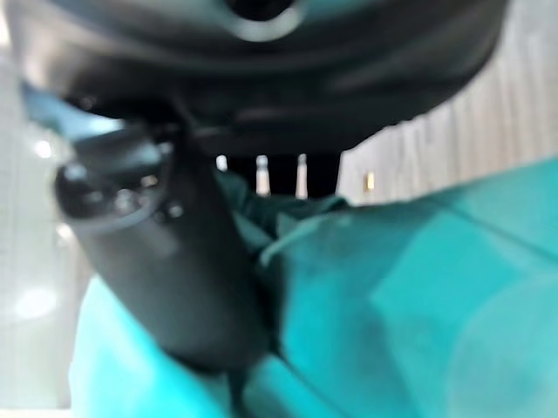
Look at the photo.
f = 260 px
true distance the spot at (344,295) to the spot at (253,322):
27 millimetres.
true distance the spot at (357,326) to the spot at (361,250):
20 millimetres.
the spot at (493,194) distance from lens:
67 millimetres.
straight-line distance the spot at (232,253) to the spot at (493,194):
68 millimetres.
